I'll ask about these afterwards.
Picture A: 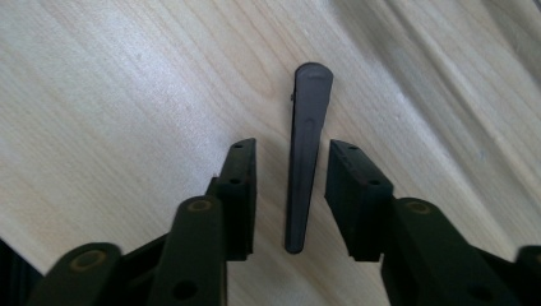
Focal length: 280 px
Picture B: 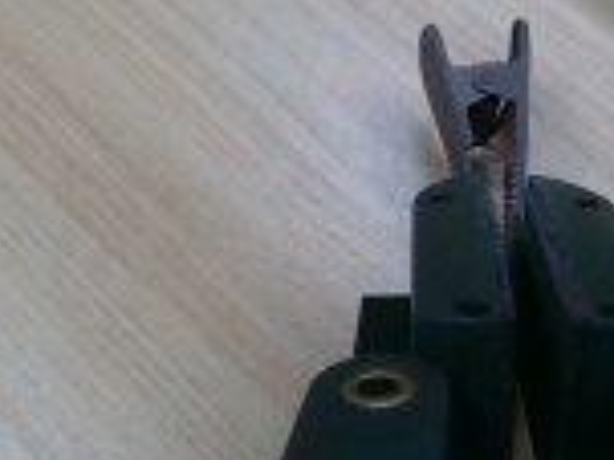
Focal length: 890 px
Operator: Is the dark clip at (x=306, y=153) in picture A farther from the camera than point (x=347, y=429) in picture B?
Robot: yes
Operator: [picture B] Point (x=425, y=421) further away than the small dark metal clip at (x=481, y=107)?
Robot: no
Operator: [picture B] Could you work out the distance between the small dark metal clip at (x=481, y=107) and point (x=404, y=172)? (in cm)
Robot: 2.1 cm
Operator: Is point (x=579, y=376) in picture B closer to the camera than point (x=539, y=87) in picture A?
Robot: yes
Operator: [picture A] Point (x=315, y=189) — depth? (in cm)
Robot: 11.6 cm
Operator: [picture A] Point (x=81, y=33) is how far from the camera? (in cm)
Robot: 10.6 cm
